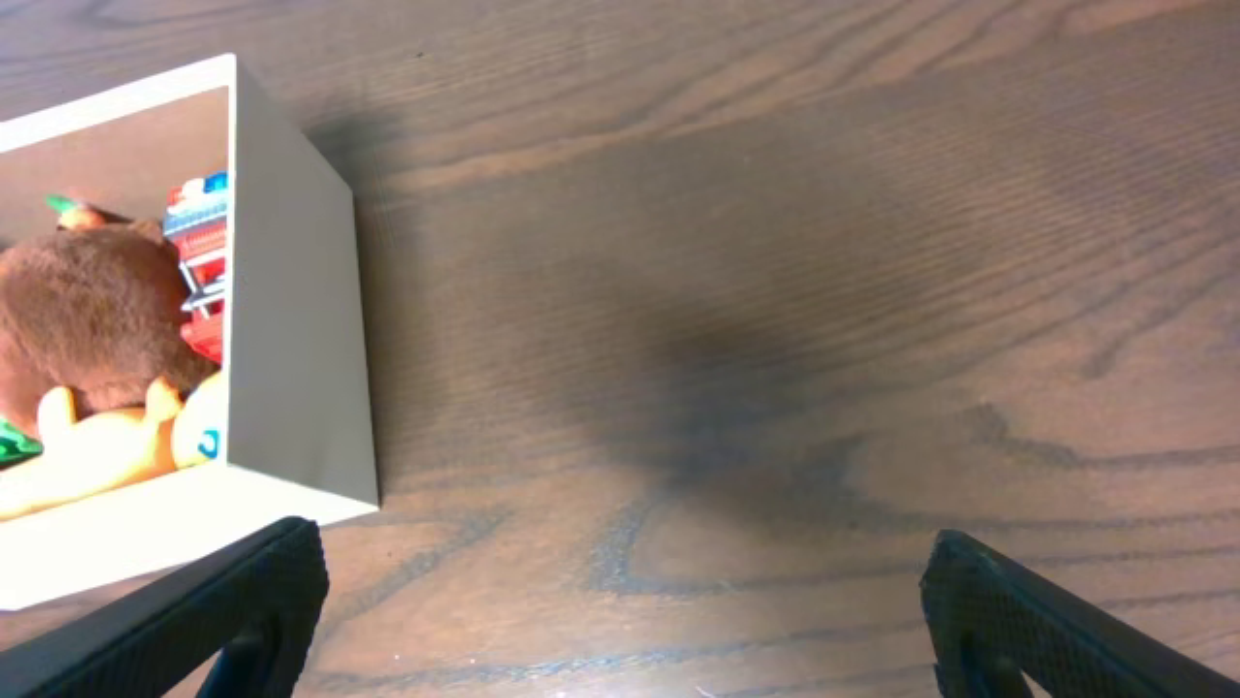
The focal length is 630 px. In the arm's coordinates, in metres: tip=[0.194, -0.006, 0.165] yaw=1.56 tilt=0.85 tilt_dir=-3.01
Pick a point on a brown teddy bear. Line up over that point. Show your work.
Brown teddy bear: at (92, 284)
Spot straight below the gripper: (684, 602)
Gap right in the image: about -0.234 m
Gap up in the image: about 0.117 m
Image right, in the arm's axes = (cos(yaw), sin(yaw)) = (cos(1.56), sin(1.56)) = (0.011, 1.000)
Image up, in the arm's axes = (-sin(yaw), cos(yaw)) = (-1.000, 0.011)
Move = gap right * image right + gap up * image up = -0.234 * (0.011, 1.000) + 0.117 * (-1.000, 0.011) = (-0.120, -0.233) m
Goal = tip + move = (0.194, -0.006) + (-0.120, -0.233) = (0.074, -0.239) m
Length of the move = sqrt((-0.120)^2 + (-0.233)^2) = 0.262 m
Lined up before moving (within 0.02 m)? 0.262 >= 0.02, so no
